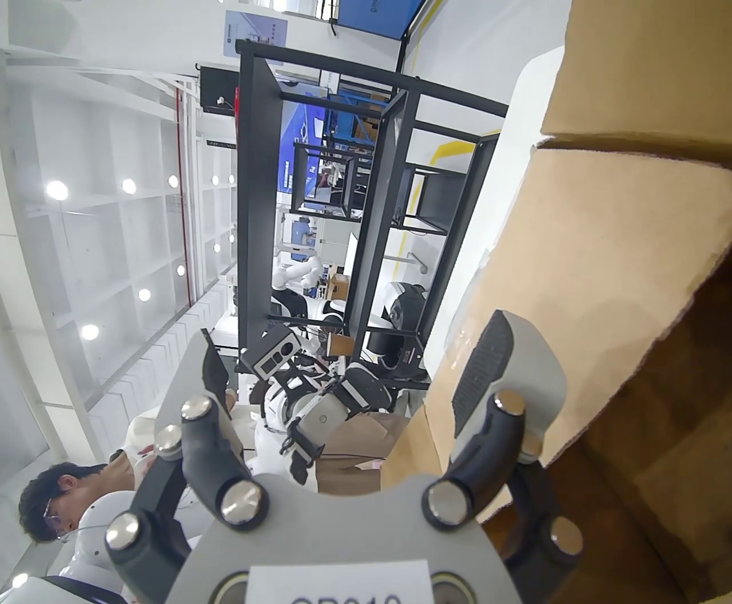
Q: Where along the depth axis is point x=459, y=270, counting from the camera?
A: 57.9 cm
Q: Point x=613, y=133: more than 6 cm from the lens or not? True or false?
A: True
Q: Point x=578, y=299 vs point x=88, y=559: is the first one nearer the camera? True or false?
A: True
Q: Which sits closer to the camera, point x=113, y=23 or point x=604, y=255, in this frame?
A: Point x=604, y=255
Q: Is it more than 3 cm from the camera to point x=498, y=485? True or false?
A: True
